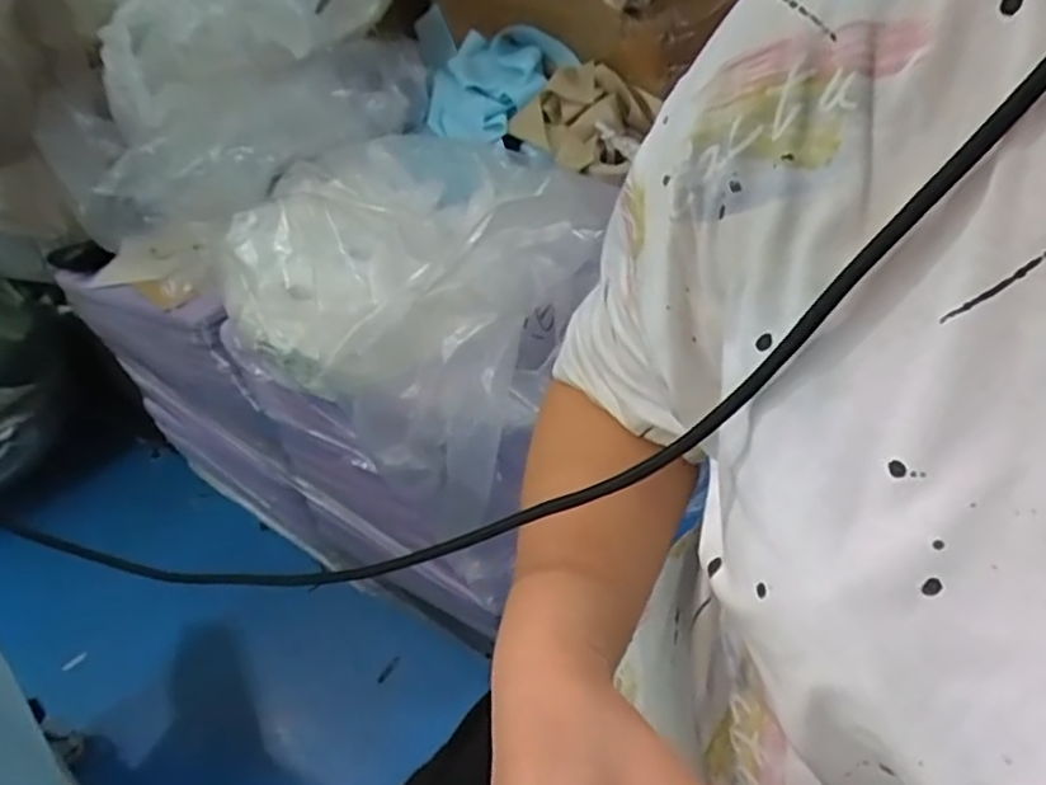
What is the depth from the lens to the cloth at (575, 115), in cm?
91.7
